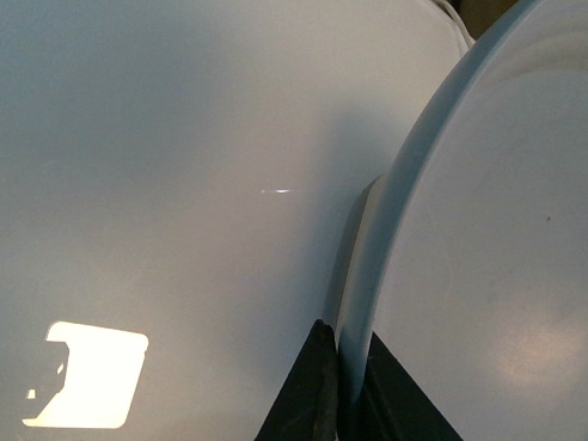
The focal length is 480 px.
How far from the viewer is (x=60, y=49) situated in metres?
0.336

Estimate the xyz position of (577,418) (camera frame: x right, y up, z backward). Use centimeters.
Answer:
(9.9, -6.9, -16.3)

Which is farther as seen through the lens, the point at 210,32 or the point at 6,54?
the point at 210,32

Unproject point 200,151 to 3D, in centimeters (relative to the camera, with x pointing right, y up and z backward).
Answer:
(-7.7, 5.7, -39.6)

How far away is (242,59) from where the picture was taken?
0.422 meters

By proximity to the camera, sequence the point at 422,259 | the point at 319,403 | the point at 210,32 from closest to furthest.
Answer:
1. the point at 319,403
2. the point at 422,259
3. the point at 210,32

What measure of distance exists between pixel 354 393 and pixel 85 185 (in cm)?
31.2

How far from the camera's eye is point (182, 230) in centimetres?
38.5

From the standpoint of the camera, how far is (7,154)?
1.031ft

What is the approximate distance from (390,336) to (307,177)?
353 mm

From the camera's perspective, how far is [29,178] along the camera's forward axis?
322 millimetres

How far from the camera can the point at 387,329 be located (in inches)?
4.42

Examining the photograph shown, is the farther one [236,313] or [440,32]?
[440,32]

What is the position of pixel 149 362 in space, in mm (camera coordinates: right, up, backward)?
(-111, -110, -366)

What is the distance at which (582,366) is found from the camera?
160 mm

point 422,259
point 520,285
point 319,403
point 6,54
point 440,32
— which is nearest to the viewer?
point 319,403

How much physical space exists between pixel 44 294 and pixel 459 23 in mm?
563

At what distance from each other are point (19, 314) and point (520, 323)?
1.007ft

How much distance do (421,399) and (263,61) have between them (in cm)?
40.2

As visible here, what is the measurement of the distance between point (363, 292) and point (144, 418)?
33.0 cm

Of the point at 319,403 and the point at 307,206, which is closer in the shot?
the point at 319,403

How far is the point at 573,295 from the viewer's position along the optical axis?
15.0 cm

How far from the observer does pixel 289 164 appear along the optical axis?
0.448 metres
